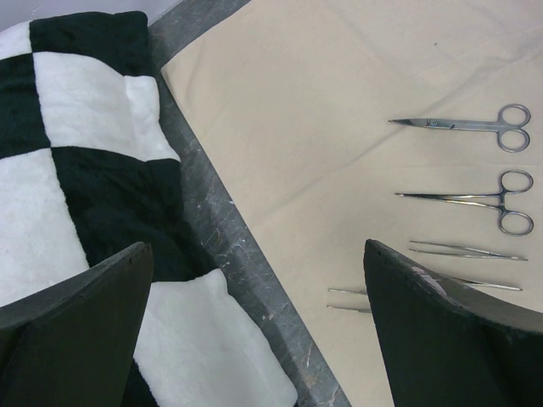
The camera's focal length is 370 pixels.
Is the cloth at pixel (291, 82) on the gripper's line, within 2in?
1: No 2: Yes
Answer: 1
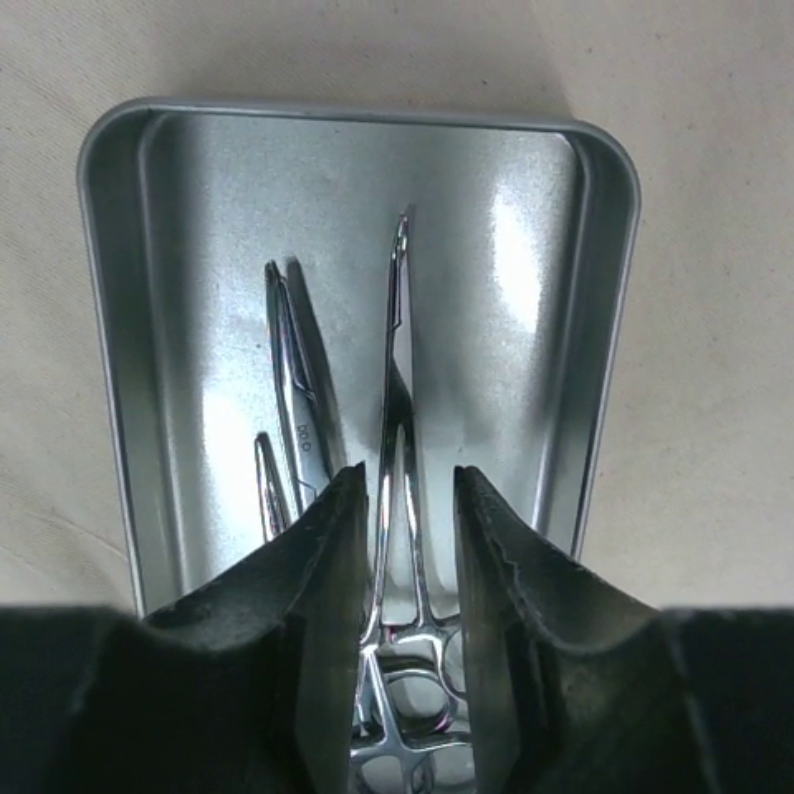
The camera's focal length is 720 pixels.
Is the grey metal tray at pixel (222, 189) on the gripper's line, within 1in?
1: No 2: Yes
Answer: 1
